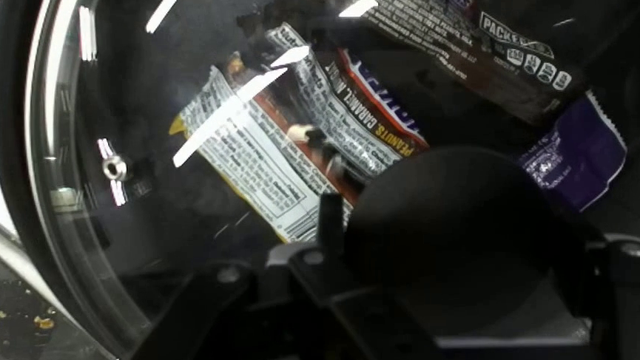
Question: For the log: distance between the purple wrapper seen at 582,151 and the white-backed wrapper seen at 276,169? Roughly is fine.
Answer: Roughly 14 cm

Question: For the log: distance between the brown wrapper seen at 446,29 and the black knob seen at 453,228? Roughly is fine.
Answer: Roughly 10 cm

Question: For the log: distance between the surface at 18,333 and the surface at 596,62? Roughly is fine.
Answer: Roughly 45 cm

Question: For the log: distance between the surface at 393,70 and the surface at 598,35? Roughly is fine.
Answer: Roughly 10 cm

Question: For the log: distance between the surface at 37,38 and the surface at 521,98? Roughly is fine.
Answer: Roughly 19 cm

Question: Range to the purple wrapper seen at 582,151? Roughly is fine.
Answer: Roughly 24 cm

